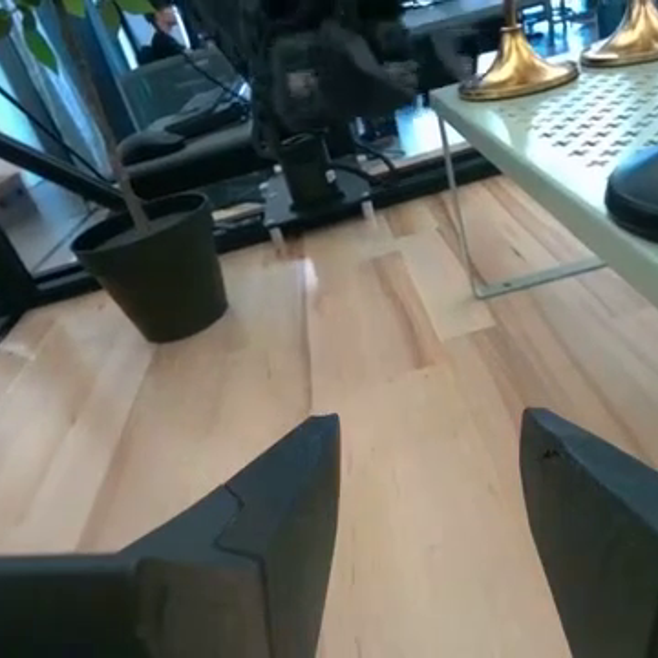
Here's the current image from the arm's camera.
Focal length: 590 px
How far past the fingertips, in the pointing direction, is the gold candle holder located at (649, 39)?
Approximately 257 mm
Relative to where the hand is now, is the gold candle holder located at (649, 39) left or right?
Right
